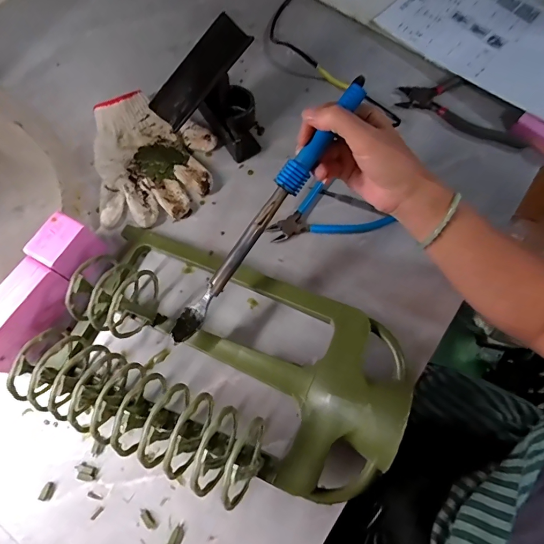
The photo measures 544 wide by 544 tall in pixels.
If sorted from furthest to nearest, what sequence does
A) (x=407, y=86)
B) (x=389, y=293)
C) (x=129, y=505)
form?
(x=407, y=86) → (x=389, y=293) → (x=129, y=505)

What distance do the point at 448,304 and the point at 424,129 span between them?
26.2cm

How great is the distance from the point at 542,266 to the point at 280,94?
39.2 cm

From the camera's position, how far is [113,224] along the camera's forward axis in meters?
0.467

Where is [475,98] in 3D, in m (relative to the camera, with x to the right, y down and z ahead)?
(0.287, -0.246, 0.544)

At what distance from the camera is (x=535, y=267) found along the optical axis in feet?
1.201

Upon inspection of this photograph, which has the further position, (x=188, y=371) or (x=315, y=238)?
(x=315, y=238)

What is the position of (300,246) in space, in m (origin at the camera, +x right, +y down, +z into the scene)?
(0.034, -0.030, 0.458)

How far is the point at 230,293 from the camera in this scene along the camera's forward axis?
0.438m

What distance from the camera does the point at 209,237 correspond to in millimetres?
464

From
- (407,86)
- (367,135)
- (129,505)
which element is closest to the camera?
(367,135)

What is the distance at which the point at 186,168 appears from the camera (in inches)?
19.20

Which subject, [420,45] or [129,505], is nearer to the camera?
[129,505]

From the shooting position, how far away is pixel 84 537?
36.0 centimetres

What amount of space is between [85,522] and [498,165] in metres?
0.627

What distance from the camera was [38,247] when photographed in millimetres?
384

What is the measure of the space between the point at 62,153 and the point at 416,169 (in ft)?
1.161

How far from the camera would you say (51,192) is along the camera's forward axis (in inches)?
16.53

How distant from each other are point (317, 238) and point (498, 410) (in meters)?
0.314

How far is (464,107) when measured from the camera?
52.6 cm

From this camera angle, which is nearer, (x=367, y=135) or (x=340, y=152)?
(x=367, y=135)

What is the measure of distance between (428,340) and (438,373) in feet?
0.475

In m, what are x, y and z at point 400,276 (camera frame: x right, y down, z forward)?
(0.148, 0.005, 0.446)
